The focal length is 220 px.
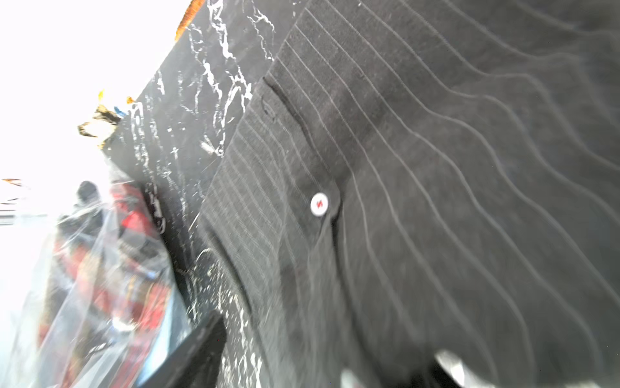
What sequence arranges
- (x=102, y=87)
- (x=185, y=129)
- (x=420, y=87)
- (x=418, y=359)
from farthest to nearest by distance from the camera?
1. (x=102, y=87)
2. (x=185, y=129)
3. (x=420, y=87)
4. (x=418, y=359)

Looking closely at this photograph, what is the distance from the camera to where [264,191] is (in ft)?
0.638

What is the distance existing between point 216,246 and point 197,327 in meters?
0.146

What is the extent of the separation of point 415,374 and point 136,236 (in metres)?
0.302

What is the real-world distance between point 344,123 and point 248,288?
16.4 centimetres

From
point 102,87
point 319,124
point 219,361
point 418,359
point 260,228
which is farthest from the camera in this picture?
point 102,87

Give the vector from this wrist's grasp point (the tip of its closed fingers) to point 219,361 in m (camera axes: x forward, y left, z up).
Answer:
(0.005, 0.038, -0.021)

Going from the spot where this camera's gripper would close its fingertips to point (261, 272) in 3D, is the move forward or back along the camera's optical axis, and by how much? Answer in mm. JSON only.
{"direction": "forward", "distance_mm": 104}

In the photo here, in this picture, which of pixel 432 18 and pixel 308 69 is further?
pixel 308 69

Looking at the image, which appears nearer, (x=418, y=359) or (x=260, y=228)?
(x=418, y=359)

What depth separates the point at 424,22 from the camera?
12.7 cm

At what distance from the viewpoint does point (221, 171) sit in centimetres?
22.8

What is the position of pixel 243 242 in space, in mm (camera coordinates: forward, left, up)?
(211, 56, -41)

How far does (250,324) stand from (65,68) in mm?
419

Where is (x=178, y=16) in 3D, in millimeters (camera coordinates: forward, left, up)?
(290, 164, 225)

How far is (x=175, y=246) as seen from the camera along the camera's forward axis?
27.9 cm

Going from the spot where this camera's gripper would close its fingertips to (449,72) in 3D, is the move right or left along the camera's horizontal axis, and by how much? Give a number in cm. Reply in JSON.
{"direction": "right", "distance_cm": 8.0}

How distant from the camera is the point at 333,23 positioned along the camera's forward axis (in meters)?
0.161

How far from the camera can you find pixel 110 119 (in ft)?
1.356

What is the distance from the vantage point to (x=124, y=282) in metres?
0.237

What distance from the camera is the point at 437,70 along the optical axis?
0.395 feet

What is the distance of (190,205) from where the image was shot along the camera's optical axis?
0.264 meters

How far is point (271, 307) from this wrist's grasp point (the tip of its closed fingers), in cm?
10.1

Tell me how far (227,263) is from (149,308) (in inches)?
4.08

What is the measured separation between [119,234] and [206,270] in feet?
0.372

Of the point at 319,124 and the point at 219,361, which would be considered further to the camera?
the point at 319,124

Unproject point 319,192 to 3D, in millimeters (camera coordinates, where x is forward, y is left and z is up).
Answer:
(159, -13, 3)
